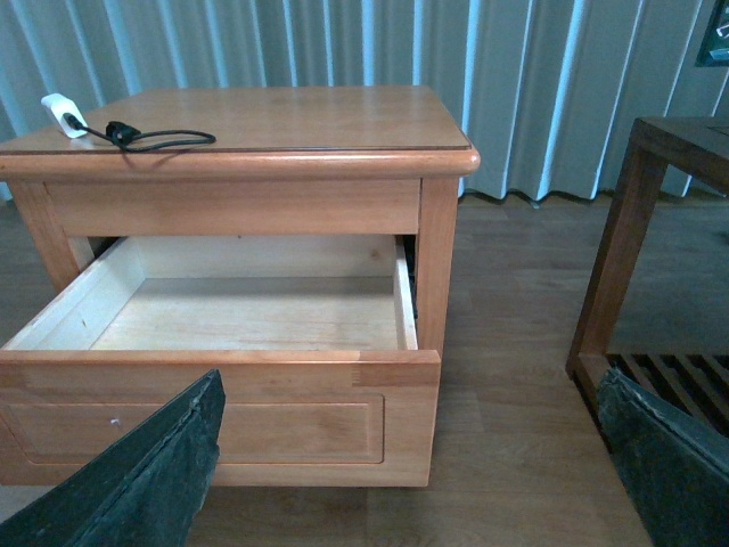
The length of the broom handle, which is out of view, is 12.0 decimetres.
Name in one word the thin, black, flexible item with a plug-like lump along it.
Cable
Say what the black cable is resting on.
The black cable is resting on top of the wooden cabinet.
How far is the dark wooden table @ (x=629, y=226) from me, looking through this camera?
Approx. 26.4 inches
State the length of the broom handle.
The broom handle is 12.0 decimetres long.
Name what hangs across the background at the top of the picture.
A pleated grey-blue curtain.
